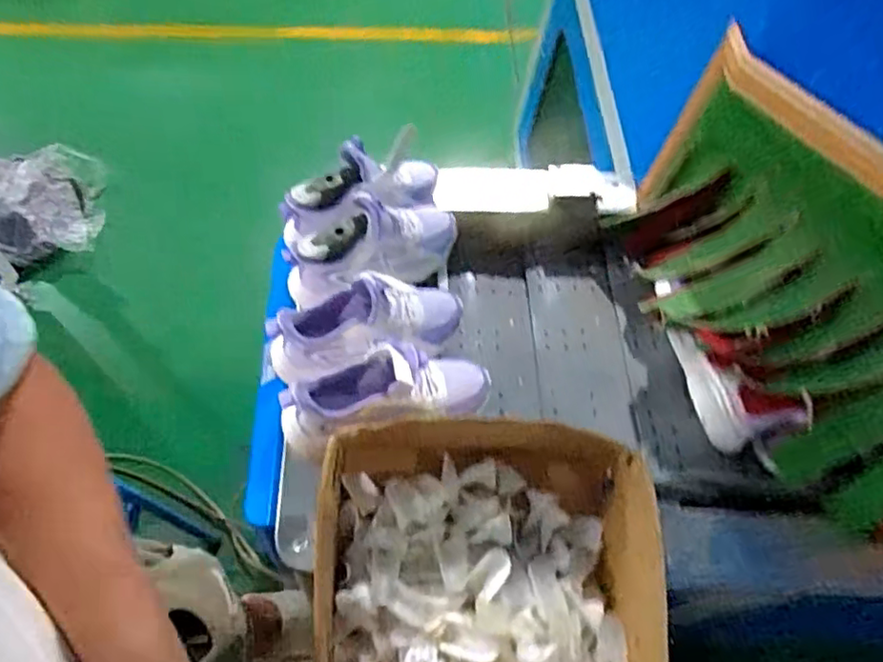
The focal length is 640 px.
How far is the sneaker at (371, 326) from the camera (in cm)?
76.0
